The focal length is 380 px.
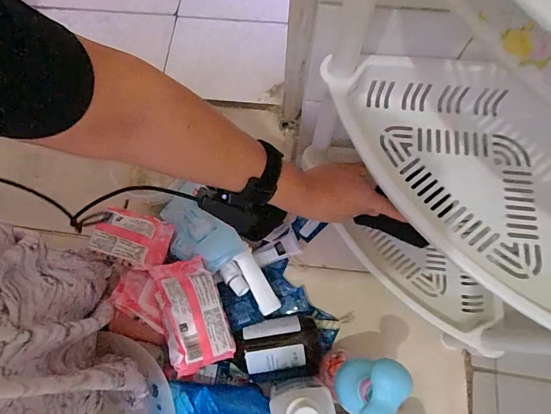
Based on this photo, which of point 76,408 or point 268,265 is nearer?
point 76,408

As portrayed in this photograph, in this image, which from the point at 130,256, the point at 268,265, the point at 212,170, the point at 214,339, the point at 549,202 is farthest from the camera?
the point at 268,265

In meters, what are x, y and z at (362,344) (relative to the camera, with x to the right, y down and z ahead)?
(0.141, 0.226, 0.632)

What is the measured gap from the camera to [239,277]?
1.961 ft

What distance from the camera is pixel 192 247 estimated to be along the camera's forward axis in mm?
591

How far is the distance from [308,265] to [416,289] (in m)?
0.17

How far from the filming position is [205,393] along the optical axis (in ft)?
1.68

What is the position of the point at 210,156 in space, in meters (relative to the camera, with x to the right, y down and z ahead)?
(-0.058, -0.045, 0.333)

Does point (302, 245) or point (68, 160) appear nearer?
point (302, 245)

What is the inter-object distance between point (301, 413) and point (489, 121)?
0.38 metres

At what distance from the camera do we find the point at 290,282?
65.7 cm

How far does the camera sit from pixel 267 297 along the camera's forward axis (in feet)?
1.97

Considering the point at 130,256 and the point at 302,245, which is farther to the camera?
the point at 302,245

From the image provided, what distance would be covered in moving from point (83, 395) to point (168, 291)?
0.565 feet

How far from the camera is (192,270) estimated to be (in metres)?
0.57

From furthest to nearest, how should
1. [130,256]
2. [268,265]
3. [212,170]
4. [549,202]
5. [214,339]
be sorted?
1. [268,265]
2. [130,256]
3. [214,339]
4. [549,202]
5. [212,170]

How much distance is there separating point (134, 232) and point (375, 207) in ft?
1.23

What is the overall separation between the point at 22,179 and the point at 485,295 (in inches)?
33.16

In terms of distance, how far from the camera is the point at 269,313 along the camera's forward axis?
1.951 feet

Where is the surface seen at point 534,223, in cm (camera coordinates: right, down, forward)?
(26.1, 1.7, 40.5)

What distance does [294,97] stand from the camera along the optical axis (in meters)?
0.68

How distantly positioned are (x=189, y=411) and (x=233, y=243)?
23.8cm

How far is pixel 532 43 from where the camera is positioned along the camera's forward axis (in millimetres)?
182
